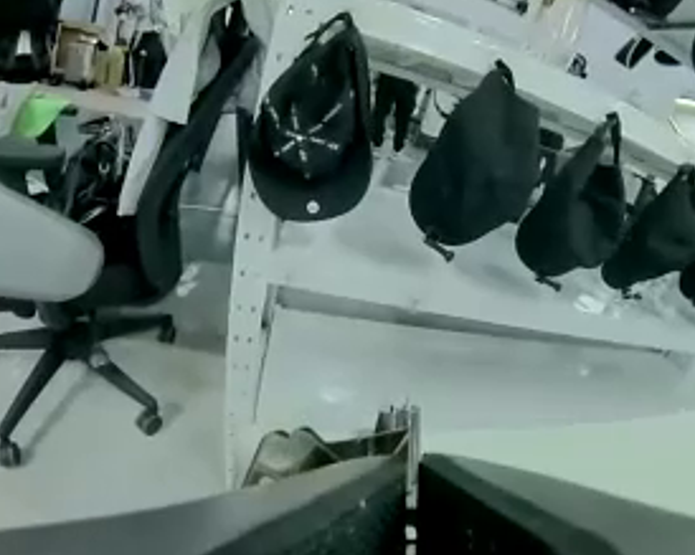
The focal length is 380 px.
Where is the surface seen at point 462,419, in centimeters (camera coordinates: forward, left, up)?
(111.6, -34.8, -44.9)

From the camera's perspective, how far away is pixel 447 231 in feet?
1.694

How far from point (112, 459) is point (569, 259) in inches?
48.43

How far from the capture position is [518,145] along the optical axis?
0.405 metres

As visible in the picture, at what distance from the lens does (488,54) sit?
1.416ft

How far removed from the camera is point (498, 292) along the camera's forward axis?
0.632 m

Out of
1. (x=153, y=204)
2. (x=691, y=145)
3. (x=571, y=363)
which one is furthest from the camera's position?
(x=571, y=363)

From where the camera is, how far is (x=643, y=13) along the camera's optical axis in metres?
0.393

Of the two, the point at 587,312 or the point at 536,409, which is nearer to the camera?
the point at 587,312

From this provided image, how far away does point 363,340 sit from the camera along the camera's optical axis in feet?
4.282

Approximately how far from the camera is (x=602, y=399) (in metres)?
1.276

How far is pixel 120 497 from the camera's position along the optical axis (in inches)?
35.48

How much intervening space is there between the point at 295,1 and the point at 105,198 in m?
0.751

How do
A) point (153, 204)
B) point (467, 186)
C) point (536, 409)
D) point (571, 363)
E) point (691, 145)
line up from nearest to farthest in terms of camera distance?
1. point (467, 186)
2. point (691, 145)
3. point (153, 204)
4. point (536, 409)
5. point (571, 363)

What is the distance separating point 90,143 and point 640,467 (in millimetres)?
1180

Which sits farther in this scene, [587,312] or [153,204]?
[153,204]

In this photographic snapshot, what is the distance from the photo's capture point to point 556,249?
51.4cm

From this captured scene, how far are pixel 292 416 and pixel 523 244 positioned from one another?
2.518ft

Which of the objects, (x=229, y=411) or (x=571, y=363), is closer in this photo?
(x=229, y=411)

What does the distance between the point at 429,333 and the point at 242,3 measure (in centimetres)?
117.8

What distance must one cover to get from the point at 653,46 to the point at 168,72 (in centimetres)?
147.3

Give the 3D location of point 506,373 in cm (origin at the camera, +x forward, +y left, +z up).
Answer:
(130.7, -57.5, -36.4)

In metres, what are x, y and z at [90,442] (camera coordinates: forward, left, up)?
(1.001, 0.759, -0.472)
